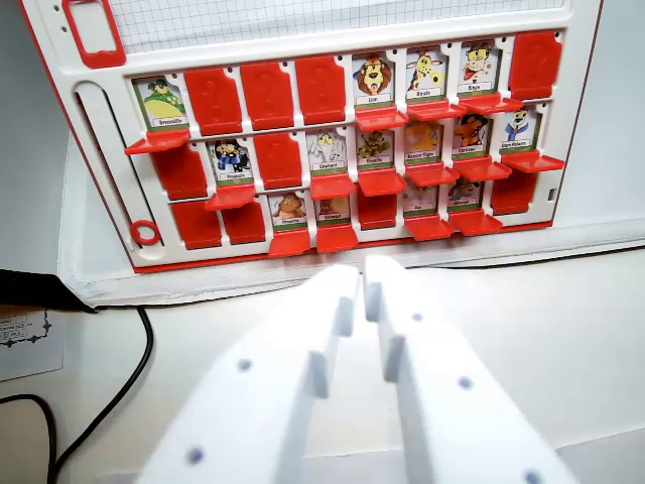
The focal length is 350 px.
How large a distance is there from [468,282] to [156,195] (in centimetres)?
23.7

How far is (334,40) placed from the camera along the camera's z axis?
19.9cm

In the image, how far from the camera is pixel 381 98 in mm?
219

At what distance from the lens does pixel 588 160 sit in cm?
28.3

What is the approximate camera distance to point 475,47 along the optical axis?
208 millimetres

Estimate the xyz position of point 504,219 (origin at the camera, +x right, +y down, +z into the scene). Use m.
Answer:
(0.133, -0.007, 0.259)

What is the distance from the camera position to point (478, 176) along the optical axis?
220mm

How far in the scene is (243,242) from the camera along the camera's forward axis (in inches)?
10.04

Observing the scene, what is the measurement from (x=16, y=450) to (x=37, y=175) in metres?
0.201

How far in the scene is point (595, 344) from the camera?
0.259 metres

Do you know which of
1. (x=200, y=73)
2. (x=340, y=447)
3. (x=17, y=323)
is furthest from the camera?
(x=17, y=323)

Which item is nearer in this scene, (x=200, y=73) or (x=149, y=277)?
(x=200, y=73)

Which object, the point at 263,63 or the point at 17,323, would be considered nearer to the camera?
the point at 263,63

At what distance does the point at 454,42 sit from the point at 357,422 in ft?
0.841

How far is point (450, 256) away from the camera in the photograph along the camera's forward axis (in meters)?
0.269

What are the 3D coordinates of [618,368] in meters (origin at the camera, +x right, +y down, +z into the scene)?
(0.216, 0.103, 0.254)

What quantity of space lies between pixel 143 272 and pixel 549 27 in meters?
0.312

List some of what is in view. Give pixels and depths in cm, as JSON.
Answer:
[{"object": "game board", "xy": [333, 131], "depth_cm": 22.8}, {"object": "white table", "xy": [564, 333], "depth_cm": 26.2}]
